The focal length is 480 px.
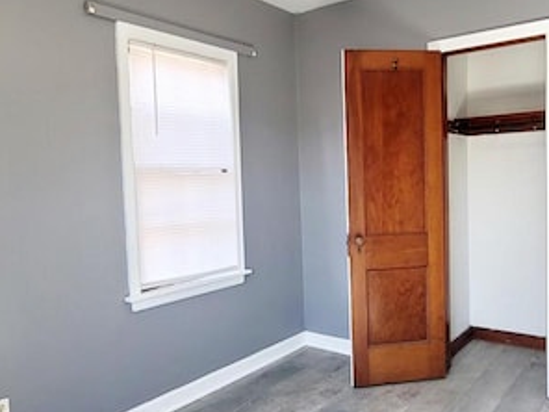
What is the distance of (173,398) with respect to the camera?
2904 millimetres

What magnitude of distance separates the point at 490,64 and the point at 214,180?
7.54 ft

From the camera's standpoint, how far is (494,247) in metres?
3.64

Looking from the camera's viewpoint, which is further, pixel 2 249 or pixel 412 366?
pixel 412 366

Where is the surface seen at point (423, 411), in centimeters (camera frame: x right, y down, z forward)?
(86, 117, 268)

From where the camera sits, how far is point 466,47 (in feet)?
9.60

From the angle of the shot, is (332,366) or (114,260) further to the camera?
(332,366)

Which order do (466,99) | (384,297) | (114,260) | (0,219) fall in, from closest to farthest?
(0,219) < (114,260) < (384,297) < (466,99)

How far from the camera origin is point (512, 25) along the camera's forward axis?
107 inches

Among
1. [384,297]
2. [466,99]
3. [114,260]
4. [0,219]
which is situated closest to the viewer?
[0,219]

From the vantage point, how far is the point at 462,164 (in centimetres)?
363

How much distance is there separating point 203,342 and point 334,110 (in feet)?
6.10

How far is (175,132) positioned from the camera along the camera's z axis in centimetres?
289

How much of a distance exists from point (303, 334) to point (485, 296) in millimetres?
1489

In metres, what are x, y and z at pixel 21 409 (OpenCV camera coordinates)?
(-1.12, 0.91, 2.31)

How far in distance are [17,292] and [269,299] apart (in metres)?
1.70

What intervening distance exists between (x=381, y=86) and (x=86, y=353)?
225 centimetres

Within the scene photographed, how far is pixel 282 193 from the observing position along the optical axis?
362 centimetres

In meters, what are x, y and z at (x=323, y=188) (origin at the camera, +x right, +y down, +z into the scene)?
(0.39, -0.14, 3.64)

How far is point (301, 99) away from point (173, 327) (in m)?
1.92

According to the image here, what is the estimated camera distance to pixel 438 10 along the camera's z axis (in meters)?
3.02

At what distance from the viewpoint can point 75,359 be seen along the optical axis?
248 centimetres

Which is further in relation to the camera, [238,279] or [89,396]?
[238,279]
